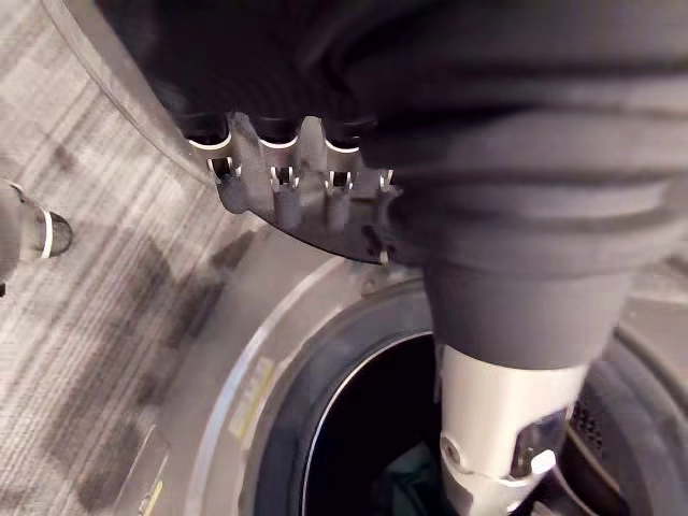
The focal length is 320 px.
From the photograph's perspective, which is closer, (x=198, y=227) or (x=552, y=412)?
(x=552, y=412)

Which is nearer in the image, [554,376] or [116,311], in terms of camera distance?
[554,376]

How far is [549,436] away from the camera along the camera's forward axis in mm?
84

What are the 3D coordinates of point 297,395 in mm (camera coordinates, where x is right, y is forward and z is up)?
(-60, 351, -136)

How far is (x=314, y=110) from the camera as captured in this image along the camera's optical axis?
3.07 inches

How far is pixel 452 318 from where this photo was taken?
0.248 ft

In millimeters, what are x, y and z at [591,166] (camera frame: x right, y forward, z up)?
(36, 50, 16)

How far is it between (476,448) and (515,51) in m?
0.10

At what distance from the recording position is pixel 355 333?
32.6cm

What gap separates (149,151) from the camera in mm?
538

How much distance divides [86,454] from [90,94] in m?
0.54

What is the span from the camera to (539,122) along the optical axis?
4.8 centimetres

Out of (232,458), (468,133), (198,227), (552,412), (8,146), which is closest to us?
(468,133)

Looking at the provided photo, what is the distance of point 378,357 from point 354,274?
9.0 cm

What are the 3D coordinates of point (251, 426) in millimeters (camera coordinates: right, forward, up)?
(-107, 342, -165)

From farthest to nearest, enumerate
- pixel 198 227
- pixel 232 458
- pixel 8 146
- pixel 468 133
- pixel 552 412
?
pixel 198 227 > pixel 8 146 > pixel 232 458 > pixel 552 412 > pixel 468 133

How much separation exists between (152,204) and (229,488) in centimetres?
44.4

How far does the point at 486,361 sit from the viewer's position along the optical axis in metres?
0.08

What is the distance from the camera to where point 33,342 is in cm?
44.7

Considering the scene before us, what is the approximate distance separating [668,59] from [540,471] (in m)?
0.10

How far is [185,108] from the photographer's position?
92mm

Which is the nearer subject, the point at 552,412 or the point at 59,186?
the point at 552,412

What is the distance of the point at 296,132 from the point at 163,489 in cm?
43.2
